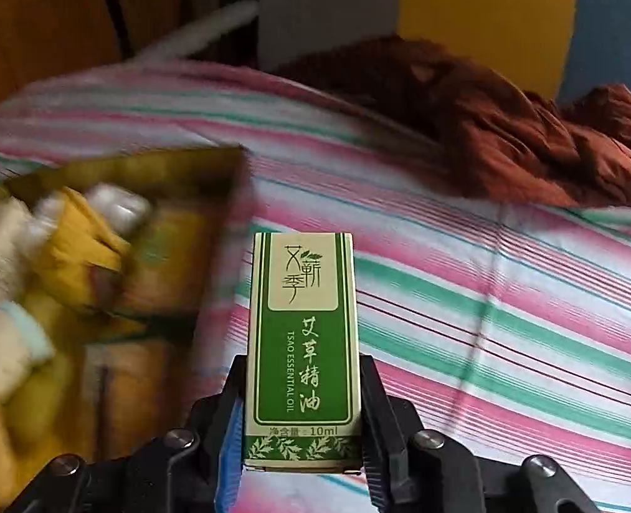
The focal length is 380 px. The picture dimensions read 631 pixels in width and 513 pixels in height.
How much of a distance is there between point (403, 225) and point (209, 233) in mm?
136

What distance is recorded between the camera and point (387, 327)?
0.221 m

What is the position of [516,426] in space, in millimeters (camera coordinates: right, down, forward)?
(113, 93, 177)

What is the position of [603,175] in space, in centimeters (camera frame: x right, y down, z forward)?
(25.0, -7.1, 25.7)

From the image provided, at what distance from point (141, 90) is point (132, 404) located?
1.535ft

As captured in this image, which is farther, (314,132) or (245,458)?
(314,132)

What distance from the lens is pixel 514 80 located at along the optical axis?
687 millimetres

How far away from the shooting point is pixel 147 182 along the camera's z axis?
0.287m

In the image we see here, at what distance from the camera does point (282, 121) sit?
370 mm

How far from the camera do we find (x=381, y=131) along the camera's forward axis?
1.152 feet

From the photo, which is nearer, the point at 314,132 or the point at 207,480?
the point at 207,480

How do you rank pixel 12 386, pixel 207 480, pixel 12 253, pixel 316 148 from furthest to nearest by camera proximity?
pixel 316 148 > pixel 12 253 > pixel 12 386 > pixel 207 480

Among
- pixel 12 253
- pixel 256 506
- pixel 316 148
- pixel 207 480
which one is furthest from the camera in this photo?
pixel 316 148

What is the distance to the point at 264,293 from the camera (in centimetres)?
10.7

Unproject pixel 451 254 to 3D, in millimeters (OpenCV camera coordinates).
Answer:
(94, -2, 255)

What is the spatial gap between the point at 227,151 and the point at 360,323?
14.8 centimetres

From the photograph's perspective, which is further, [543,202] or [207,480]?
[543,202]

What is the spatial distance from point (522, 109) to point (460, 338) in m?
0.207

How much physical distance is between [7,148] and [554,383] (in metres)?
0.713

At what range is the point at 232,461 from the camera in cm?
7.9

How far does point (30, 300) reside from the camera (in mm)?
242

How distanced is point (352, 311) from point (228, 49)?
1.012m

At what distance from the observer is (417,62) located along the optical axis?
308mm
